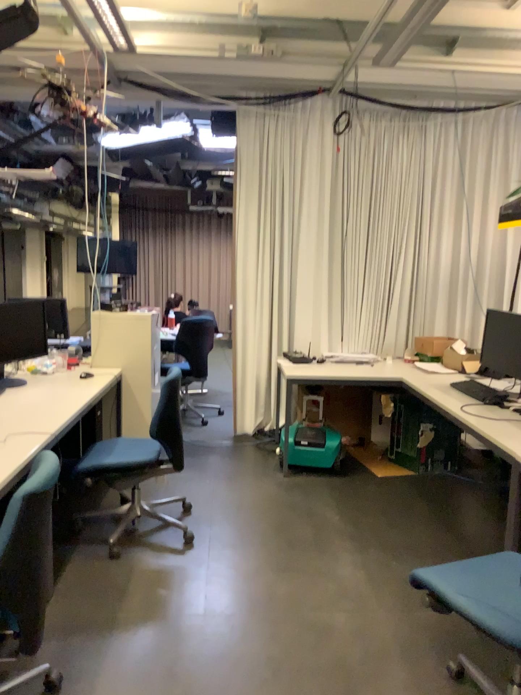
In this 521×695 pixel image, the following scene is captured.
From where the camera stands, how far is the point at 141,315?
406 cm

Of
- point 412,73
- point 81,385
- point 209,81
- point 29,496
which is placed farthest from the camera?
point 209,81

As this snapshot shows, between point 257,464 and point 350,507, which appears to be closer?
point 350,507

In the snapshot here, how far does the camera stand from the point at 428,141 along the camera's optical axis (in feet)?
15.5

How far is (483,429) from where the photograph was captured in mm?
2816

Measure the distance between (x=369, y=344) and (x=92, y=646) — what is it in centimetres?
336

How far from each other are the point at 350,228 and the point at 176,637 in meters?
3.46

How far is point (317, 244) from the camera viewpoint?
480 cm

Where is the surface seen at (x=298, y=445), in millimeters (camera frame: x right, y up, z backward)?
(269, -726, -4184)

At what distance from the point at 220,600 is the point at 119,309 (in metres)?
2.50

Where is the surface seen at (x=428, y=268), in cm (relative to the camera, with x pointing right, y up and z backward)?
(141, 65, -485)

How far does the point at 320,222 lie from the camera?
15.7ft

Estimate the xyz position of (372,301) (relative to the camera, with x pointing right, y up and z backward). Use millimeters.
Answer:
(933, 373, -4867)

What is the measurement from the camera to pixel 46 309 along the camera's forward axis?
360 centimetres

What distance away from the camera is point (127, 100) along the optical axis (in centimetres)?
455

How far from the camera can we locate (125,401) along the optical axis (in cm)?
412

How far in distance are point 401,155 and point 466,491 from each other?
8.85ft

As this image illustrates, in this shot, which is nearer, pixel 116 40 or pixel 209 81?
pixel 116 40

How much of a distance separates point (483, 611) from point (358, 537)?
58.0 inches

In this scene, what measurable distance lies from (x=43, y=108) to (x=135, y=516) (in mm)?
2214

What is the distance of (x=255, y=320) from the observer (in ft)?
15.9

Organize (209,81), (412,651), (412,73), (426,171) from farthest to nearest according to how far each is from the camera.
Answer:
(426,171), (209,81), (412,73), (412,651)

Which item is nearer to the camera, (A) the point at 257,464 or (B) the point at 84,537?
(B) the point at 84,537
